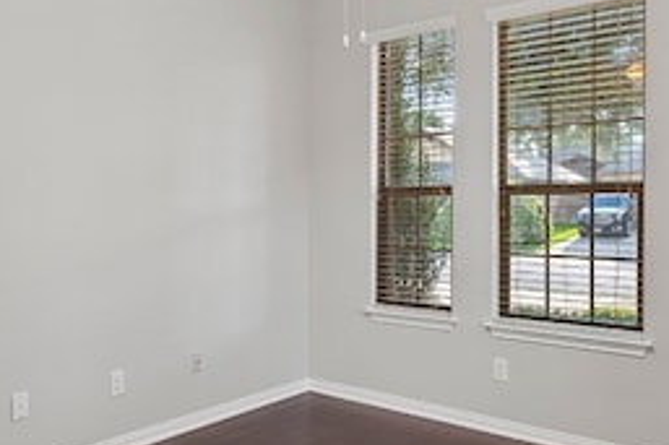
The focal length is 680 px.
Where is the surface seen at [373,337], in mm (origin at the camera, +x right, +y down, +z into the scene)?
(230, 736, 4450)

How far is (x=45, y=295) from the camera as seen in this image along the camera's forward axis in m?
3.14

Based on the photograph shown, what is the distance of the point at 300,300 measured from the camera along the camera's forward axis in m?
4.70

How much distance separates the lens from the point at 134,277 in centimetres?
356

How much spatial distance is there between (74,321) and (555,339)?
2.50 meters

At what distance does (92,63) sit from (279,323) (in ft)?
6.78

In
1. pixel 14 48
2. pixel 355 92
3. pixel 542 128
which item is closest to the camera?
pixel 14 48

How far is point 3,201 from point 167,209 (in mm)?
962

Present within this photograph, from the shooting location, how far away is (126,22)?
138 inches

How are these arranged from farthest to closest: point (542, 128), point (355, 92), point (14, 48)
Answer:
point (355, 92) → point (542, 128) → point (14, 48)

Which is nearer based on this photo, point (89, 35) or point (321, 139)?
point (89, 35)

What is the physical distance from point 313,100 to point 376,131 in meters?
0.55

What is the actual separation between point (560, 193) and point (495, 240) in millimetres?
440

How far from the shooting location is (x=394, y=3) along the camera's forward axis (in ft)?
14.2

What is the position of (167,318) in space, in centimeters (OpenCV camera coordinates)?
(-94, 54, 375)

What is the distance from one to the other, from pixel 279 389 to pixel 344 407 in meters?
0.46

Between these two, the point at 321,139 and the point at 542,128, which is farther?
the point at 321,139

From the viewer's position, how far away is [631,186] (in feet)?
11.7

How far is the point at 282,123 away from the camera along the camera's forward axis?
4534 mm

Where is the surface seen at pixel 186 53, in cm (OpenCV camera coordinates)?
(-86, -97, 385)

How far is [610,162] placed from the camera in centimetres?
364

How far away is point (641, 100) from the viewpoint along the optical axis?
139 inches
